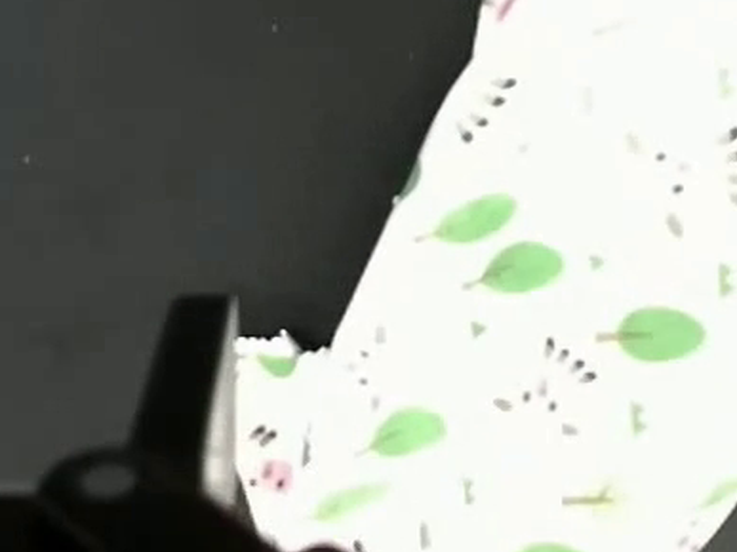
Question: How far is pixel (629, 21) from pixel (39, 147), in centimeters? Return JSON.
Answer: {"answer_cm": 13.0}

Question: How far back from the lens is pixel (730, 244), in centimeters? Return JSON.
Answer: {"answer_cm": 29.2}

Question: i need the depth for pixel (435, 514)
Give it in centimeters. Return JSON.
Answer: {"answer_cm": 33.1}

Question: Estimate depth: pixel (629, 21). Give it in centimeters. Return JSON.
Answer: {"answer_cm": 27.7}

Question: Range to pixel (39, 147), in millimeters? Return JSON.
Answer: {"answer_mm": 307}

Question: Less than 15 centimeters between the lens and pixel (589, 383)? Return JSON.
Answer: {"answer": false}

